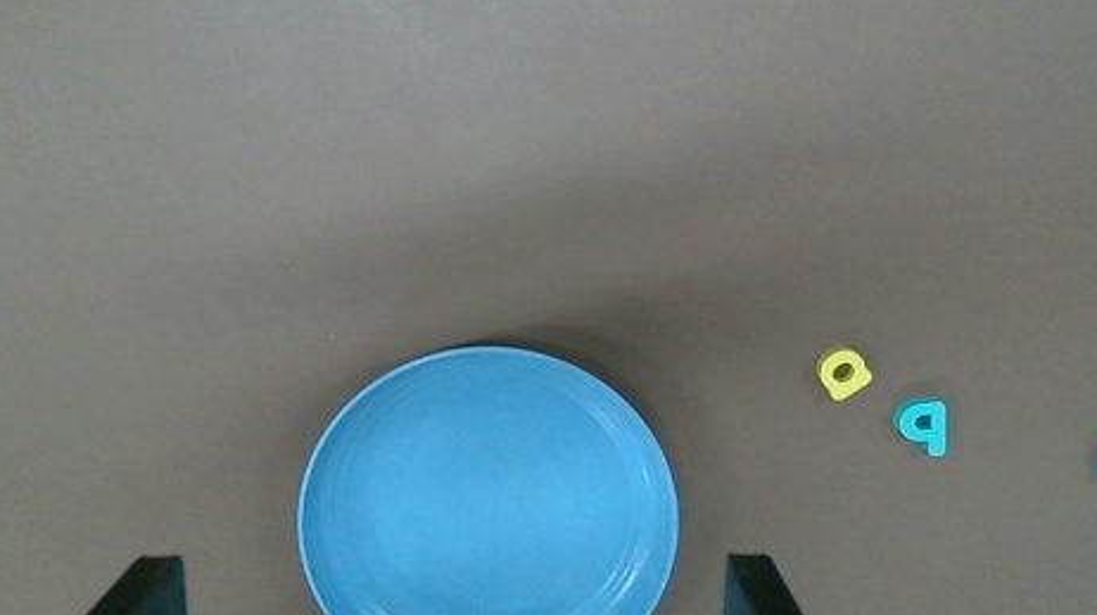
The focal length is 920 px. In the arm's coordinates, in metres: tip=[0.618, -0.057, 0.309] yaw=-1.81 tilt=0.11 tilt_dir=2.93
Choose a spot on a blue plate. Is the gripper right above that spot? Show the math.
Blue plate: pixel (490, 509)
Going straight down, the gripper lands at: (492, 229)
Offset right in the image: about -0.005 m
Offset up in the image: about -0.151 m
Image right, in the arm's axes = (cos(yaw), sin(yaw)) = (cos(-1.81), sin(-1.81)) = (-0.237, -0.972)
Image up, in the arm's axes = (-sin(yaw), cos(yaw)) = (0.972, -0.237)
Move = offset right * image right + offset up * image up = -0.005 * (-0.237, -0.972) + (-0.151) * (0.972, -0.237) = (-0.146, 0.041) m
Target = tip + move = (0.618, -0.057) + (-0.146, 0.041) = (0.472, -0.016) m
Length of the move = sqrt((-0.146)^2 + 0.041^2) = 0.152 m
Lined up (within 0.02 m)? 0.152 >= 0.02, so no
